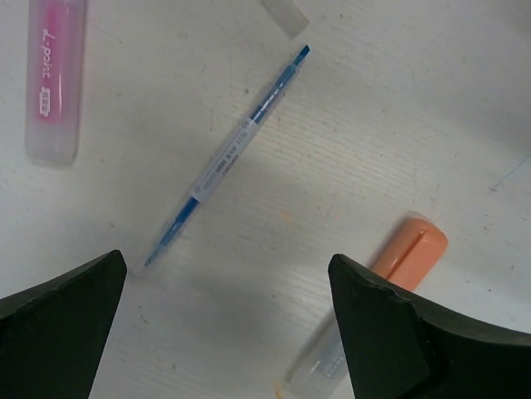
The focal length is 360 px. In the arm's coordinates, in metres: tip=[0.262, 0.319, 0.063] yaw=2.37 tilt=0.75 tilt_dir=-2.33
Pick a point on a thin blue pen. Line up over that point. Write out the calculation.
Thin blue pen: at (231, 154)
Where the gripper would land: (230, 242)
Offset right in the picture ≈ 0.001 m
Offset up in the picture ≈ 0.047 m
Picture right, in the arm's axes = (cos(yaw), sin(yaw)) = (cos(2.37), sin(2.37)) = (-0.717, 0.697)
Picture up, in the arm's axes = (-sin(yaw), cos(yaw)) = (-0.697, -0.717)
Move = offset right × picture right + offset up × picture up = 0.001 × (-0.717, 0.697) + 0.047 × (-0.697, -0.717) = (-0.033, -0.033) m
Goal = tip + move = (0.262, 0.319) + (-0.033, -0.033) = (0.229, 0.286) m
Length of the move = √((-0.033)² + (-0.033)²) = 0.047 m
Lined up already (within 0.02 m)? 0.047 ≥ 0.02, so no
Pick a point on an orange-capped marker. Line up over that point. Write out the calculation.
Orange-capped marker: at (417, 251)
Where the gripper would land: (230, 242)
Offset right in the picture ≈ 0.095 m
Offset up in the picture ≈ -0.001 m
Picture right, in the arm's axes = (cos(yaw), sin(yaw)) = (cos(2.37), sin(2.37)) = (-0.717, 0.697)
Picture up, in the arm's axes = (-sin(yaw), cos(yaw)) = (-0.697, -0.717)
Move = offset right × picture right + offset up × picture up = 0.095 × (-0.717, 0.697) + (-0.001) × (-0.697, -0.717) = (-0.067, 0.067) m
Goal = tip + move = (0.262, 0.319) + (-0.067, 0.067) = (0.195, 0.386) m
Length of the move = √((-0.067)² + 0.067²) = 0.095 m
Lined up already (within 0.02 m)? 0.095 ≥ 0.02, so no
